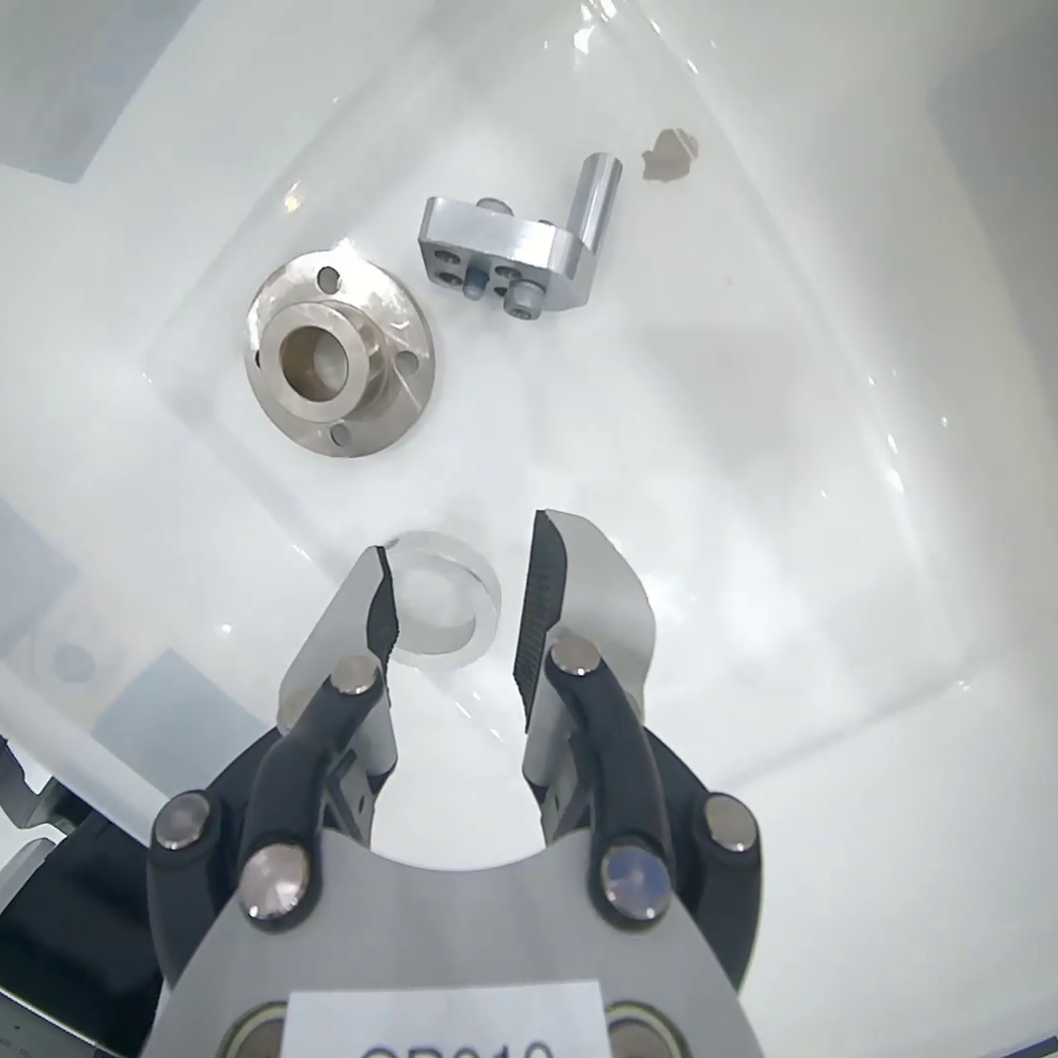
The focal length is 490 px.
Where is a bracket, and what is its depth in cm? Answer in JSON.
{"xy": [504, 256], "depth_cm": 11.0}
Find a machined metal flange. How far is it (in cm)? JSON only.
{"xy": [340, 365], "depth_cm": 14.0}
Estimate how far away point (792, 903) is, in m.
0.228
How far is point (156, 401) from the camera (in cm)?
16.3
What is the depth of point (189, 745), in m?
0.226
